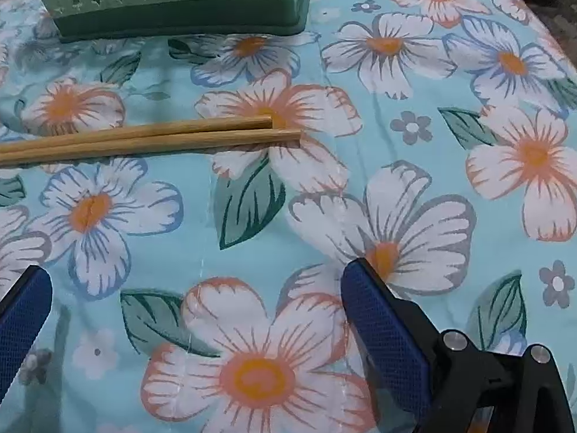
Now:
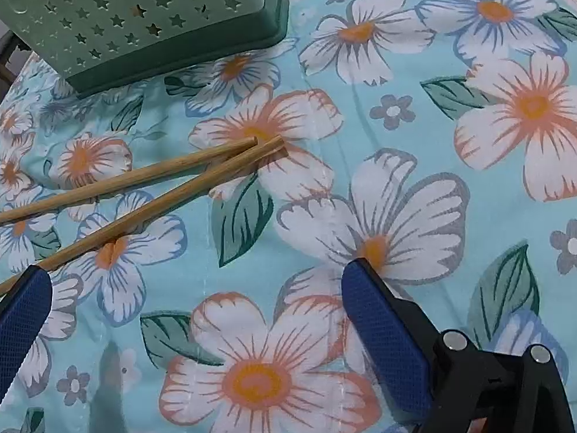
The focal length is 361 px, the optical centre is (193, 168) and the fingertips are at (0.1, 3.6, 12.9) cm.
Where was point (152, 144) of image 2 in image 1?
[151, 104]
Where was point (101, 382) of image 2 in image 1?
[66, 363]
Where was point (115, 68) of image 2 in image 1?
[113, 18]
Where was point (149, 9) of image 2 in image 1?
out of view
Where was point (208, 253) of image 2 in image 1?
[207, 232]
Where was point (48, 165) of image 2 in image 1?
[21, 105]
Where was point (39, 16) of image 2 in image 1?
out of view
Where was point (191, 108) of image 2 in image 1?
[197, 76]
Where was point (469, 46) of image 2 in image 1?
[484, 87]
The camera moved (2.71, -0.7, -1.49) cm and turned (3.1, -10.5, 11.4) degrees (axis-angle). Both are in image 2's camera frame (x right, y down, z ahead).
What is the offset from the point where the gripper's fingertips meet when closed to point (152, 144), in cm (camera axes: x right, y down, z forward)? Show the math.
Match in image 1: (151, 104)
Lens distortion: small
Corrected for the turn = (151, 104) rotated by (-3.1, 10.5, -11.4) degrees = (207, 127)
Shift in x = 207 - 152 = 55 px
Pixels from centre = 207 - 193 = 14 px
Depth = (focal length · move right - pixels from centre · move ahead) / shift = (361 · 2.71 - 14 · (-1.49)) / 55 = (978.31 - (-20.86)) / 55 = 999.17 / 55 = 18.2 cm
Right of the camera = (x - centre x) · depth / focal length = (152 - 193) · 18.2 / 361 = -2.1 cm
Down from the camera = (y - centre y) · depth / focal length = (144 - 168) · 18.2 / 361 = -1.2 cm
Offset = (right, down, depth) - fingertips = (-2.1, -1.2, 18.2) - (0.1, 3.6, 12.9) = (-2.2, -4.8, 5.3) cm
If I closed now, would that point be between the fingertips? no
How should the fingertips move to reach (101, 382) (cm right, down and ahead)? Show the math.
Match in image 1: (66, 363)
Lens distortion: significant, but it mostly cancels in the depth
Corrected for the turn = (66, 363) rotated by (-3.1, 10.5, -11.4) degrees = (175, 396)
Shift in x = 175 - 101 = 74 px
Pixels from centre = 175 - 193 = -18 px
Depth = (focal length · move right - pixels from centre · move ahead) / shift = (361 · 2.71 - (-18) · (-1.49)) / 74 = (978.31 - 26.82) / 74 = 951.49 / 74 = 12.9 cm
Right of the camera ≈ -3.9 cm
Down from the camera ≈ 9.0 cm
Offset = (right, down, depth) - fingertips = (-3.9, 9.0, 12.9) - (0.1, 3.6, 12.9) = (-4.0, 5.4, 0.0) cm
If I closed now, would that point be between the fingertips? no
